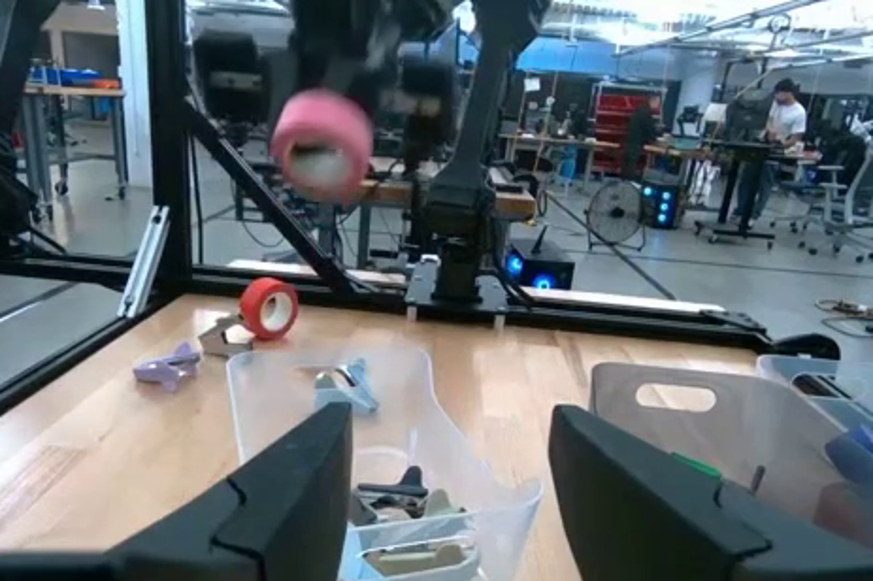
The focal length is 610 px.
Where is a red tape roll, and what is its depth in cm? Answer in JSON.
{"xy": [272, 298], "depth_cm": 66.8}
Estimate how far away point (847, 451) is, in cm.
35.7
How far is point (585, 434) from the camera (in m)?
0.090
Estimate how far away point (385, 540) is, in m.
0.264
